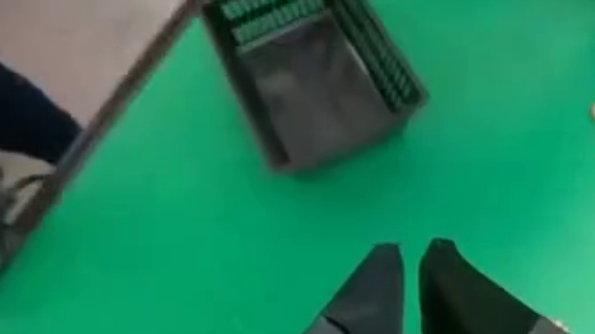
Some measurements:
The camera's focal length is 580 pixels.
What depth would a depth sensor at the camera report for the spot at pixel [151, 278] in centimeters?
40.8 cm.
Are the camera and the spot at pixel [215, 128] more than 100 cm apart? Return a boolean.
False
Tell me the distance between the camera and the spot at pixel [254, 87]. (in centimeters)
45.1 cm.
Camera-to-spot at pixel [36, 318] range in centimeters?
41.0 cm.
What distance is the spot at pixel [409, 238] from the camera at in centimeters?
38.6 cm.
